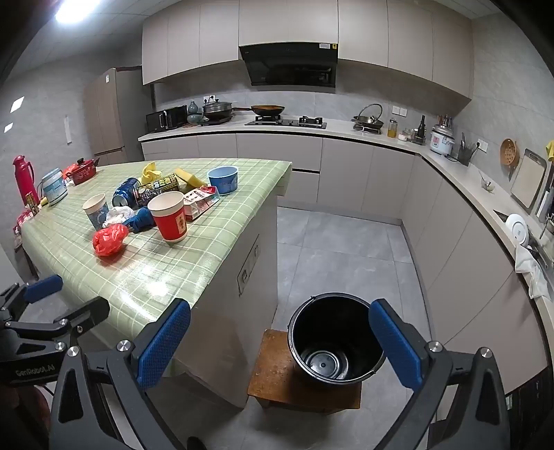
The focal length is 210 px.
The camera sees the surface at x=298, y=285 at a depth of 4.5 feet.
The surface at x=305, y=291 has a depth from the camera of 4.4 feet.
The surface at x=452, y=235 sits 3.1 feet from the camera.
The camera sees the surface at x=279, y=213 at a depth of 6.7 feet.
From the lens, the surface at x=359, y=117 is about 5.5 feet away.
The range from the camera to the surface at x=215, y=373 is 1.4 feet.
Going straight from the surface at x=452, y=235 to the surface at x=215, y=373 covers 4.3 feet.
